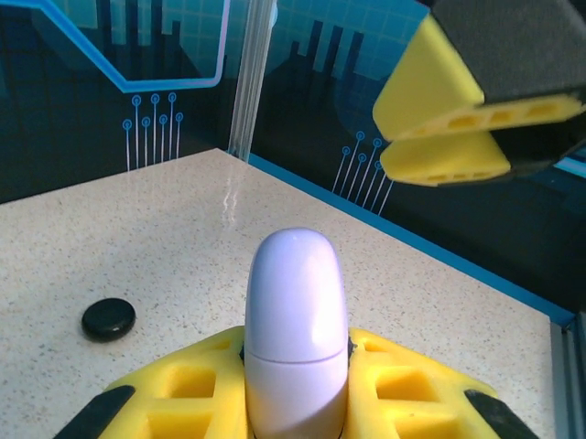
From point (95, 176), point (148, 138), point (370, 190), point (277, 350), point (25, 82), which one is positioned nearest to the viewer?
point (277, 350)

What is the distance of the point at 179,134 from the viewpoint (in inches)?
27.57

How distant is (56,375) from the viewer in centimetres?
31.0

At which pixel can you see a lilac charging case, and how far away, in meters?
[294,320], 0.062 meters

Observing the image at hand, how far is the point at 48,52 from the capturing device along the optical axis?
45.3 cm

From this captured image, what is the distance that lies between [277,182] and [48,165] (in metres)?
0.39

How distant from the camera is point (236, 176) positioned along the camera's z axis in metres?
0.71

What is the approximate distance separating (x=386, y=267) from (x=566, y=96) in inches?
18.88

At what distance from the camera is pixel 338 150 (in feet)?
2.40

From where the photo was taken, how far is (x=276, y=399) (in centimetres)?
6.1

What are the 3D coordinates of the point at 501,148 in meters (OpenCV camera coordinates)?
(0.106, -0.036, 0.180)

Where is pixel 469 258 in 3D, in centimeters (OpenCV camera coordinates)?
(32.6, 7.3, 65.6)

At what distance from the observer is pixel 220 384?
6.3 cm

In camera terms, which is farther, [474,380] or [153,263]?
[153,263]

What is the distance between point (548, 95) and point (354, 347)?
0.09 metres

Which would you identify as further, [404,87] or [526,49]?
[404,87]

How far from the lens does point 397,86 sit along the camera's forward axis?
127 millimetres

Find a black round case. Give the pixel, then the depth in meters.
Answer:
(107,318), 0.348 meters

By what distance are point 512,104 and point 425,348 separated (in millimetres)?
393
